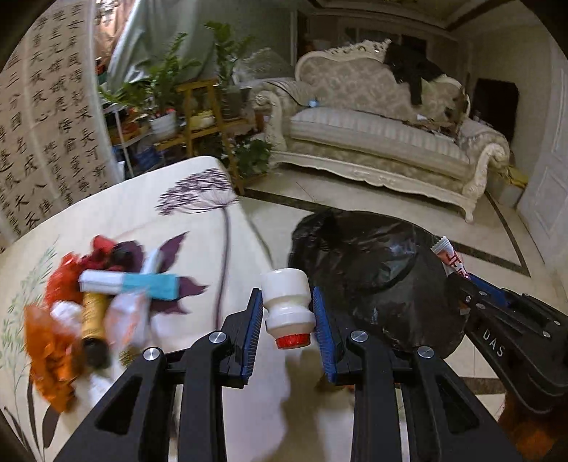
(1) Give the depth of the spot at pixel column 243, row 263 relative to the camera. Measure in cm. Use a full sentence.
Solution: The range from the camera to the spot at pixel column 243, row 263 is 19 cm.
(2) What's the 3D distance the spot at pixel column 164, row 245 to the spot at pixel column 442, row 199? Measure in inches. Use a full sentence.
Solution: In the real scene, the spot at pixel column 164, row 245 and the spot at pixel column 442, row 199 are separated by 63 in, point to point.
